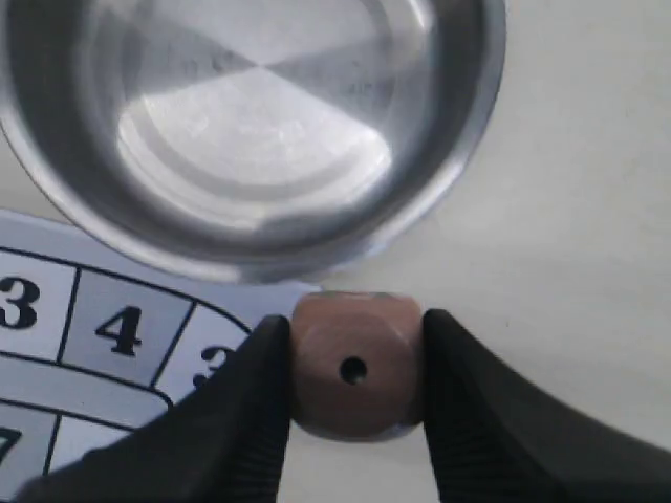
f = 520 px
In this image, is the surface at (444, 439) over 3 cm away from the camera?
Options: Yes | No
Yes
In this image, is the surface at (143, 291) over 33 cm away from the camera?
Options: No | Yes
No
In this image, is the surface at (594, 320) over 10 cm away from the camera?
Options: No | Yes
Yes
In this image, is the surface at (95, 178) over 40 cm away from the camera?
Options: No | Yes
No
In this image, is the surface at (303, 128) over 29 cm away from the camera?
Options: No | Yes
No
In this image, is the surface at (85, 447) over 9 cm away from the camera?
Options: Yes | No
Yes
